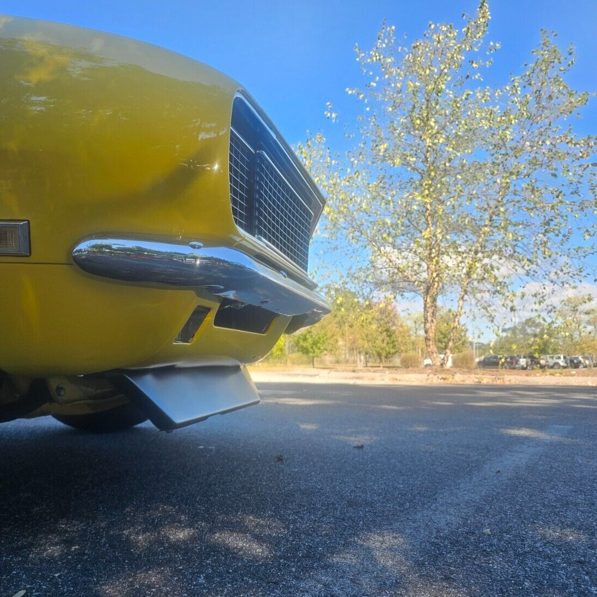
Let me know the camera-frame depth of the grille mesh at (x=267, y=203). 1501mm
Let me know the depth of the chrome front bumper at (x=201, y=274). 1150mm
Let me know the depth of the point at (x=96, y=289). 1120mm
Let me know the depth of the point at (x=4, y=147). 1078mm
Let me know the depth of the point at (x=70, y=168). 1087mm
